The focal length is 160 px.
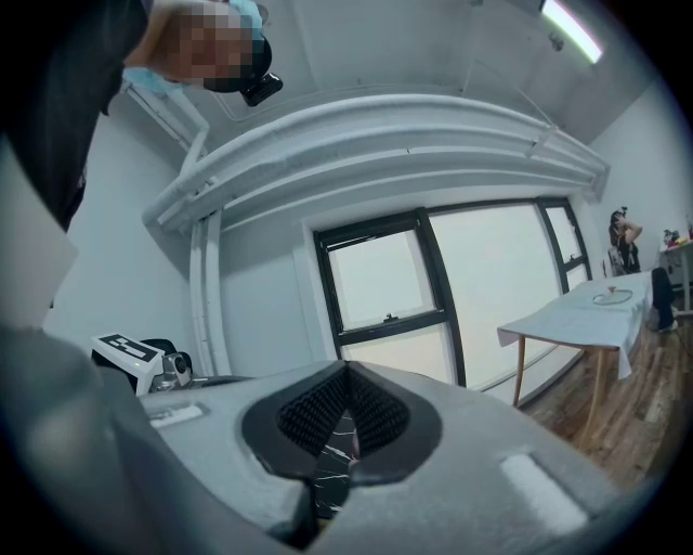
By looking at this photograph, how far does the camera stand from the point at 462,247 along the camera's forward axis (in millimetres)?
1263

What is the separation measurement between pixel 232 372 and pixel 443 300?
1720 millimetres

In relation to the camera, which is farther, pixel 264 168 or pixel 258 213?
pixel 258 213

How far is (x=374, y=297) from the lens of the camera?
51.89 inches

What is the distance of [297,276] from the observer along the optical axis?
1020 mm

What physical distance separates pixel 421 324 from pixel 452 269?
534 millimetres

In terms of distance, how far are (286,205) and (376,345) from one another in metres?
1.285

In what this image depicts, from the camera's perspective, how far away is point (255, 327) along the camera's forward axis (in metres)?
1.018

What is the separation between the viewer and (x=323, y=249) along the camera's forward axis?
1324 millimetres

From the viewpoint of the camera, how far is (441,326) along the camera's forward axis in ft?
3.948

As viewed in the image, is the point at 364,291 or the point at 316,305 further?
the point at 364,291

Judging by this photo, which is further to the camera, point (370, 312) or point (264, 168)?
point (370, 312)

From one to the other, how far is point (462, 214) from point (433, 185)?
54.5cm

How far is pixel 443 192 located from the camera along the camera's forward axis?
1.062 meters

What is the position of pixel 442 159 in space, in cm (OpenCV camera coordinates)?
(72.8, -92.4, 100.5)

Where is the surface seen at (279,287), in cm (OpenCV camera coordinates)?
(-45.6, 6.0, 103.8)

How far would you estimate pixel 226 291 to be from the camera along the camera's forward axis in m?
1.087

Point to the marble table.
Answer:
(338, 442)
